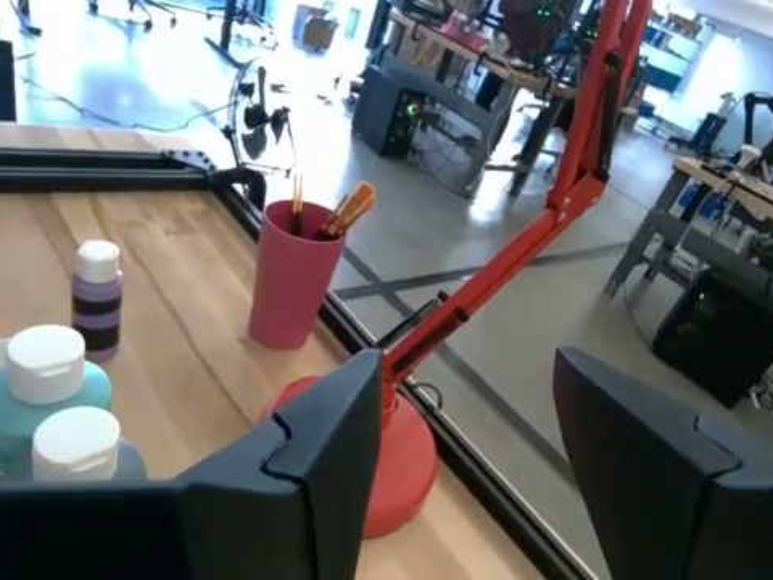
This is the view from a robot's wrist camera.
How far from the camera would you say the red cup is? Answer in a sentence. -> The z-distance from the camera to the red cup is 45.1cm.
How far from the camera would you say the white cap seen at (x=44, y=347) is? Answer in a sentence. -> The z-distance from the camera to the white cap seen at (x=44, y=347) is 21.5cm.
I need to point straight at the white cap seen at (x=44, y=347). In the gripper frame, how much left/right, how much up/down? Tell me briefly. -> Go 17.1cm to the left and 4.4cm down.
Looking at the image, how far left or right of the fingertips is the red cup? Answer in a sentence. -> With respect to the gripper tips, the lateral displacement of the red cup is 12.4cm to the left.
